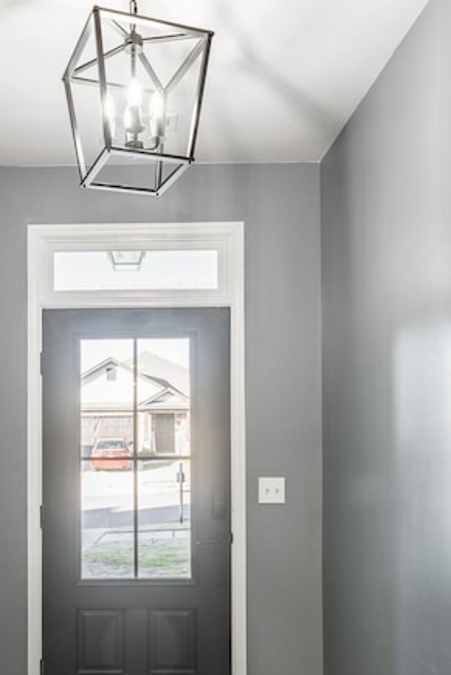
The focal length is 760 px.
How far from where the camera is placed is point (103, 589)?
10.9ft

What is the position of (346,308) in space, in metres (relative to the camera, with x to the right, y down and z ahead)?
(0.48, -0.10, 3.27)

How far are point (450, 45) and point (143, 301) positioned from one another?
166 cm

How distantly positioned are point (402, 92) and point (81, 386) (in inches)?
68.0

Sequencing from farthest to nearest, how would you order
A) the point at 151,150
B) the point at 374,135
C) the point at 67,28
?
the point at 374,135, the point at 67,28, the point at 151,150

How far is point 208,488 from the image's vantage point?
11.4ft

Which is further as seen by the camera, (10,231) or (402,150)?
(10,231)

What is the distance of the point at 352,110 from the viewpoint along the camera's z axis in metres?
3.23

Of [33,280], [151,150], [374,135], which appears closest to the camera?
[151,150]

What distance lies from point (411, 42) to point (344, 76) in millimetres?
343

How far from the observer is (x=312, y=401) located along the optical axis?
359 cm

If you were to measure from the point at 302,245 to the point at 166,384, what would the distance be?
887 mm

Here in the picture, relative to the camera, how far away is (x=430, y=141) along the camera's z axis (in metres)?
2.46

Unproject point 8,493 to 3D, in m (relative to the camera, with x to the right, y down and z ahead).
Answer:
(-0.99, 0.70, 3.35)

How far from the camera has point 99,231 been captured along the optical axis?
3.57 meters

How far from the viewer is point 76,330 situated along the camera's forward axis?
3.52 m

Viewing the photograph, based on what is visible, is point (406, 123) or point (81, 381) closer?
point (406, 123)

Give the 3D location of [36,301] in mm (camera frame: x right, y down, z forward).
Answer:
(-867, -162, 3513)

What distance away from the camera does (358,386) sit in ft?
10.00

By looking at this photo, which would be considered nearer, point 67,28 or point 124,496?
point 67,28

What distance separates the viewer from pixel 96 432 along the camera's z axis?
3.44m

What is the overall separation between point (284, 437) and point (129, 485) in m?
0.74

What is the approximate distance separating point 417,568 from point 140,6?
6.12 feet
